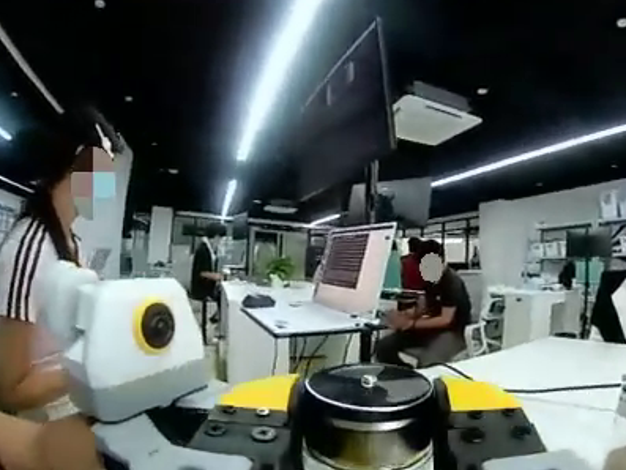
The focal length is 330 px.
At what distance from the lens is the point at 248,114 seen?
3.76 m

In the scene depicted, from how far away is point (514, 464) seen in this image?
4.6cm

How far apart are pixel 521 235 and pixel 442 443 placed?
19.836 feet

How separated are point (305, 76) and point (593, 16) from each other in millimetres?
2611

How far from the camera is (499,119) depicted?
126.50 inches

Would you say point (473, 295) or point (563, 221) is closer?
point (473, 295)

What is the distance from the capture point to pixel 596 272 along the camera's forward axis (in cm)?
293.0

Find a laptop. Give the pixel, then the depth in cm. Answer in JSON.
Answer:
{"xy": [349, 275], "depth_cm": 92.9}

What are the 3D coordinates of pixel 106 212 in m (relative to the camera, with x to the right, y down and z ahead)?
(-3.187, -0.324, 4.374)

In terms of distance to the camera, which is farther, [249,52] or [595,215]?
[595,215]

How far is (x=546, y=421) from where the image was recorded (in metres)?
0.38

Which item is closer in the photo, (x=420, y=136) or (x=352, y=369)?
(x=352, y=369)

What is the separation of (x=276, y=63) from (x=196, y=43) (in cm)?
79.8

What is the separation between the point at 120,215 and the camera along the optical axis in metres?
4.87

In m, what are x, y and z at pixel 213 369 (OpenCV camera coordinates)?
(-0.931, 1.201, 2.746)

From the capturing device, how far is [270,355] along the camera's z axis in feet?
6.78

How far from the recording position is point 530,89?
2507 millimetres

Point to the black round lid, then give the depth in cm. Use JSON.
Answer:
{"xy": [369, 391], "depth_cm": 9.7}

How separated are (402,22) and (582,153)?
3.61 metres
